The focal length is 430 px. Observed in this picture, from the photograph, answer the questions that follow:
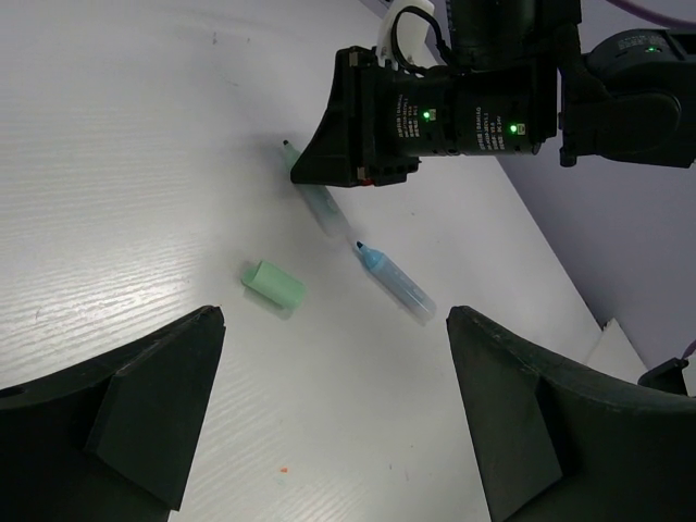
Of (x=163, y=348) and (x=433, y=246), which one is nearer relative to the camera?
(x=163, y=348)

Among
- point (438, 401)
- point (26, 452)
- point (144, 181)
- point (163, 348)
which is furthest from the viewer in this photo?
point (438, 401)

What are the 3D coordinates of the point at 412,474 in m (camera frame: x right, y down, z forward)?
(0.048, 0.160, 0.327)

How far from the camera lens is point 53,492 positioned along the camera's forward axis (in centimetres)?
6.9

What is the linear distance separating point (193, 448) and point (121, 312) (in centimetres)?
16.0

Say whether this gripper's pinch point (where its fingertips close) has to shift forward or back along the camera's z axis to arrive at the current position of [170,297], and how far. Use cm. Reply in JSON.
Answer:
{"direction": "forward", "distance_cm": 12.5}

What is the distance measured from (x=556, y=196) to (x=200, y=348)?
0.72 meters

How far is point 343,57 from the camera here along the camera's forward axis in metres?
0.31

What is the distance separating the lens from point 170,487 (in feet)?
0.35

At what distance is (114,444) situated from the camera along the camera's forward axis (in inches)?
3.29

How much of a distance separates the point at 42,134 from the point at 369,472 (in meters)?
0.32

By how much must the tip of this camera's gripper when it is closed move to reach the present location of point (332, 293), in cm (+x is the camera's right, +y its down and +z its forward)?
(-1.0, 0.6, 21.0)

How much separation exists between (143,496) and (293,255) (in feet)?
0.87

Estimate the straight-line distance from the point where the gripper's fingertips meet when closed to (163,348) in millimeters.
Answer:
60

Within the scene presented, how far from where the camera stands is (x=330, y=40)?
0.54m

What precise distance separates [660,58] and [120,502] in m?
0.29

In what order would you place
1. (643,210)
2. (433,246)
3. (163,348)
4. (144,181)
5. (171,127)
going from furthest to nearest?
(643,210)
(433,246)
(171,127)
(144,181)
(163,348)

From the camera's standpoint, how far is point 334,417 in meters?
0.31

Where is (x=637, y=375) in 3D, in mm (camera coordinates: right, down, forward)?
(450, 170, 660)

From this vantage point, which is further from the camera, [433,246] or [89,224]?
[433,246]

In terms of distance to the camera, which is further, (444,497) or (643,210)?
(643,210)

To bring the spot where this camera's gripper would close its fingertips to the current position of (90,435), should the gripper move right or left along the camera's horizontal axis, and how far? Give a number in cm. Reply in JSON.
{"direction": "left", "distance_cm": 4.1}

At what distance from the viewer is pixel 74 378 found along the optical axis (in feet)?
0.27

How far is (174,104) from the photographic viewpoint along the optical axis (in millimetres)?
343

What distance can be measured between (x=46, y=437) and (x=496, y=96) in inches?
10.80

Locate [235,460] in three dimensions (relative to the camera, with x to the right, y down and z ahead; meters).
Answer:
(-0.070, 0.116, 0.255)

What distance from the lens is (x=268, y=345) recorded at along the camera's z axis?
302 mm
